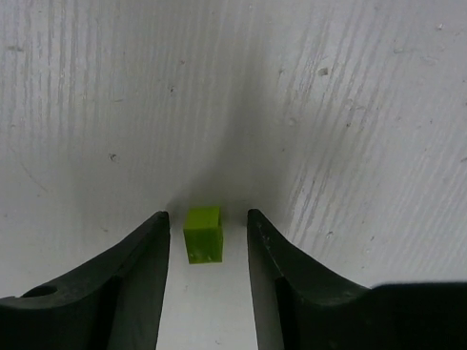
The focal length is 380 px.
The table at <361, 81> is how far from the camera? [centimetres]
The table at <361, 81> sits about 13 centimetres away.
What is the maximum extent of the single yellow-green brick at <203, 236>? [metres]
Approximately 0.02 metres.
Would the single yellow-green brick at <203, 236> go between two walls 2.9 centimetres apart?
yes
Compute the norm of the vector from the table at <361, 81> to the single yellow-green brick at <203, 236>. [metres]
Around 0.08 metres.
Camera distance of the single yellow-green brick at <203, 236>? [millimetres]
Estimated at 138 millimetres.
